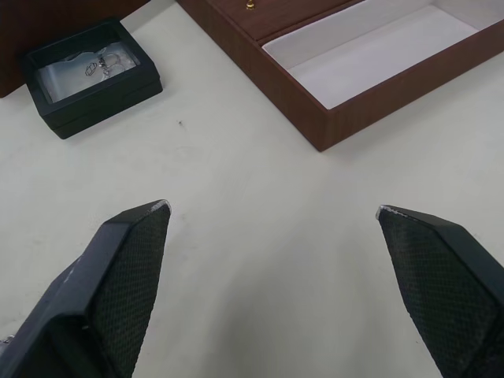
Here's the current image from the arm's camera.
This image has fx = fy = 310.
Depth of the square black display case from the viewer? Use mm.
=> 170 mm.
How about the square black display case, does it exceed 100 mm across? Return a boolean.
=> False
